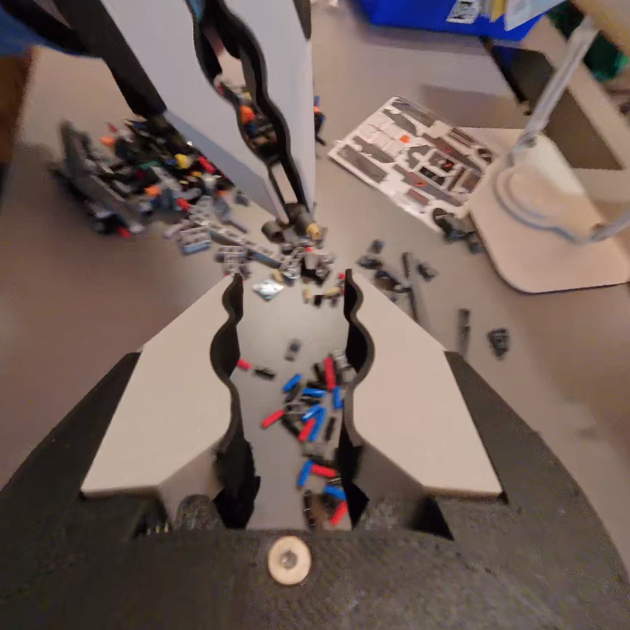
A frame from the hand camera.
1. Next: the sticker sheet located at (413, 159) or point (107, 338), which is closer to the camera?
Point (107, 338) is nearer the lens.
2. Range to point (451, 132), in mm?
About 435 mm.
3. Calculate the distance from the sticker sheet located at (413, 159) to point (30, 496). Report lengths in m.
About 0.429 m apart.
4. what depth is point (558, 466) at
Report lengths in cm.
Approximately 6.9 cm.
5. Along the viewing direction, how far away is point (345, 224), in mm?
I'd estimate 342 mm.
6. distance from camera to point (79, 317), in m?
It's about 0.246 m away.
